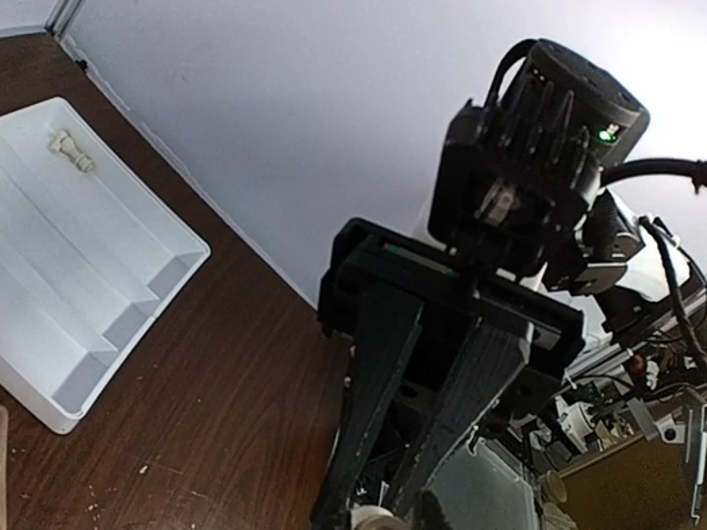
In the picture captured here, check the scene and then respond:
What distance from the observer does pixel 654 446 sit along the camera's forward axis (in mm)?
2171

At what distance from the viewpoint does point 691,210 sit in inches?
22.06

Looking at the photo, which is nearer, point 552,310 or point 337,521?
point 337,521

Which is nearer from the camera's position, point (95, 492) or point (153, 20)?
point (95, 492)

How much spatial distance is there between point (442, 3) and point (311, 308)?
18.19 inches

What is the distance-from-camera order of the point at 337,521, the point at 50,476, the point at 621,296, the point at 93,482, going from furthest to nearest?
the point at 621,296, the point at 93,482, the point at 50,476, the point at 337,521

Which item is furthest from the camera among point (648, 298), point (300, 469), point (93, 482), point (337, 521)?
point (300, 469)

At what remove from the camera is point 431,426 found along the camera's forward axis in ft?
0.415

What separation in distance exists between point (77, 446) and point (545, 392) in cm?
33.9

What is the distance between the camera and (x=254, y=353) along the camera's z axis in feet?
1.717

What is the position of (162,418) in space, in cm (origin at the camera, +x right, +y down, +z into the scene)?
(-17.6, 13.9, 37.7)

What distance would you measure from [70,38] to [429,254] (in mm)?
752

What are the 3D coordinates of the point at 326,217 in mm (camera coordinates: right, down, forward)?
(-40, -71, 674)

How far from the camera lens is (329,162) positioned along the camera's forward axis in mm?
636

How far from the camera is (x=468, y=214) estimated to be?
11.4 centimetres

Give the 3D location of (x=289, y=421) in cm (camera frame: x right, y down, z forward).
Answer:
(-7.4, 17.8, 49.8)

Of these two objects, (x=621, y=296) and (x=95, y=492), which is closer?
(x=95, y=492)

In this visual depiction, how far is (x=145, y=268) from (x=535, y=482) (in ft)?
2.981

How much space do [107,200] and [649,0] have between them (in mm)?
726

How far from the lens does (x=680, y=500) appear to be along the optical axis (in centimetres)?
186.2

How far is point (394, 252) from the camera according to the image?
0.164m

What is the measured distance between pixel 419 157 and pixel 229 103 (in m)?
0.285

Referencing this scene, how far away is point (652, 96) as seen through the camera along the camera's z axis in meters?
0.504
